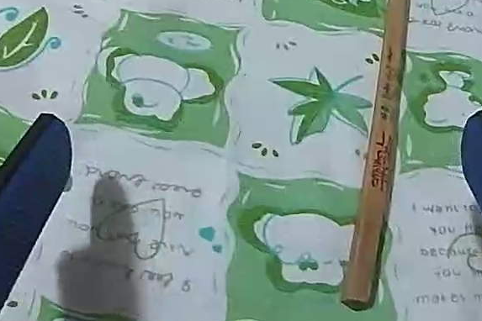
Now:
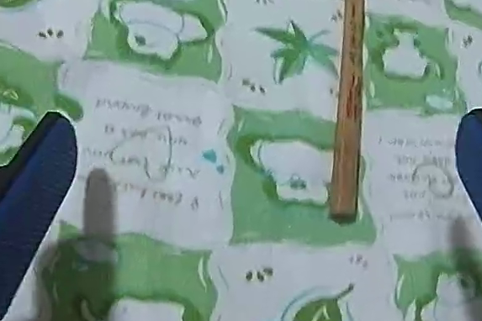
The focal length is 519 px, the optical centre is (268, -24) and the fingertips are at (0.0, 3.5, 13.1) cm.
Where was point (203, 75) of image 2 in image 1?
[206, 138]
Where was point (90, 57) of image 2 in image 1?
[83, 120]
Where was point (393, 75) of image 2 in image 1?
[436, 126]
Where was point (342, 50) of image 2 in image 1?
[375, 100]
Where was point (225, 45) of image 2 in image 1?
[236, 102]
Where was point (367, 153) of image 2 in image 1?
[396, 223]
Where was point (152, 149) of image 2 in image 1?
[143, 224]
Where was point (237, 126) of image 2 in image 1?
[242, 198]
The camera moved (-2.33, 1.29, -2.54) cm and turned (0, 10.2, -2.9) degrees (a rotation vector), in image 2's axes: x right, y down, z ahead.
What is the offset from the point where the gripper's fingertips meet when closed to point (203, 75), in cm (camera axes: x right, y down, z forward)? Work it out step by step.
Same point in image 1: (206, 138)
Lens distortion: small
With the camera's turn undone = (206, 138) rotated by (0, -10.2, 2.9) degrees = (101, 139)
Shift in x = 101 - 203 = -102 px
Pixels from centre = 101 - 268 = -167 px
Depth = (focal length * move right - pixels from centre * move ahead) / shift = (519 * (-2.33) - (-167) * (-2.54)) / (-102) = (-1209.27 - 424.18) / (-102) = -1633.45 / (-102) = 16.0 cm
Right of the camera = (x - centre x) * depth / focal length = (203 - 268) * 16.0 / 519 = -2.0 cm
Down from the camera = (y - centre y) * depth / focal length = (75 - (-24)) * 16.0 / 519 = 3.1 cm
Offset = (right, down, depth) - fingertips = (-2.0, 3.1, 16.0) - (0.0, 3.5, 13.1) = (-2.0, -0.4, 2.9) cm
Between the fingers? no
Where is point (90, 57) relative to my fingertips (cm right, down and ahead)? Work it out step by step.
Same point in image 1: (83, 120)
Lens distortion: significant, but it mostly cancels in the depth
With the camera's turn undone = (83, 120) rotated by (0, -10.2, 2.9) degrees = (-37, 120)
Shift in x = -37 - 90 = -127 px
Pixels from centre = -37 - 268 = -305 px
Depth = (focal length * move right - pixels from centre * move ahead) / shift = (519 * (-2.33) - (-305) * (-2.54)) / (-127) = (-1209.27 - 774.7) / (-127) = -1983.97 / (-127) = 15.6 cm
Right of the camera ~ -5.6 cm
Down from the camera ~ 2.6 cm
Offset = (right, down, depth) - fingertips = (-5.6, 2.6, 15.6) - (0.0, 3.5, 13.1) = (-5.6, -0.9, 2.5) cm
Between the fingers? no
